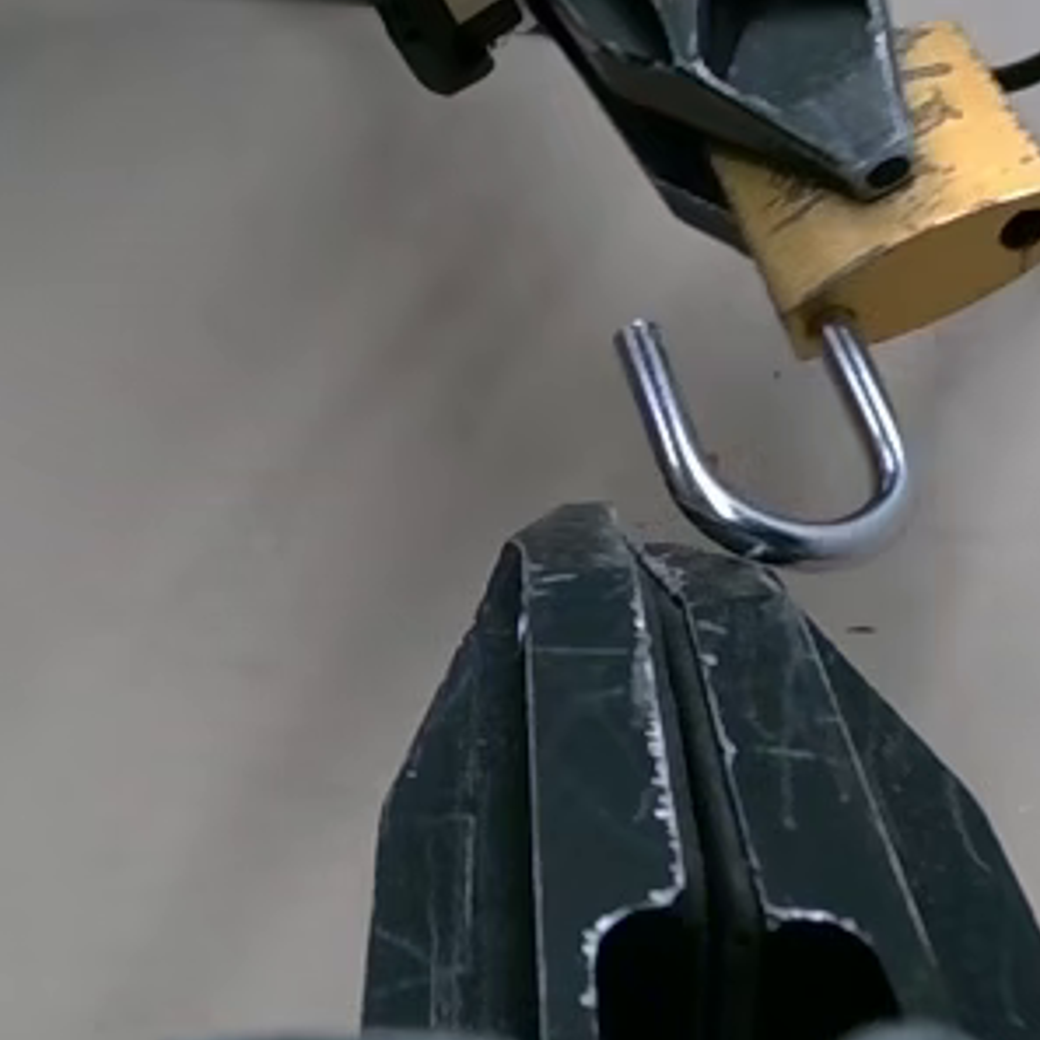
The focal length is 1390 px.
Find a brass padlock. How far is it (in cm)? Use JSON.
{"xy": [898, 260], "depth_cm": 11.9}
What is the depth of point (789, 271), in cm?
12.2
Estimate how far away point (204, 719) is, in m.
0.20
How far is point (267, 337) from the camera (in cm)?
24.7
